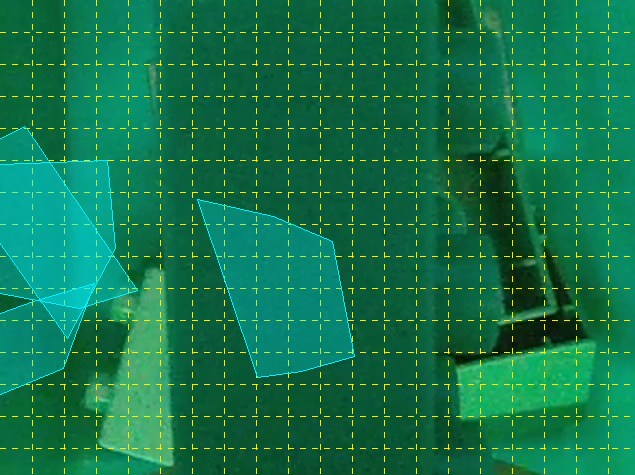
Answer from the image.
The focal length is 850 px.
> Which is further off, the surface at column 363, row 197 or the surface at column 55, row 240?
The surface at column 55, row 240 is the farther one.
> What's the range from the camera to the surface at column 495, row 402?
Roughly 14.5 centimetres.
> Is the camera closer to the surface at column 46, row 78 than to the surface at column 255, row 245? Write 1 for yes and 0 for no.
0
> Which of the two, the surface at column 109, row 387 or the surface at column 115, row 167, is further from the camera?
The surface at column 115, row 167, I'd say.
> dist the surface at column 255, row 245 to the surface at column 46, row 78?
About 10.7 centimetres, straight-line.
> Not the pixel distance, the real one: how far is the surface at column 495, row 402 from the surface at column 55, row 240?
About 8.5 centimetres apart.
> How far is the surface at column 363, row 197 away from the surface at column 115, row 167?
I get 11.3 centimetres.
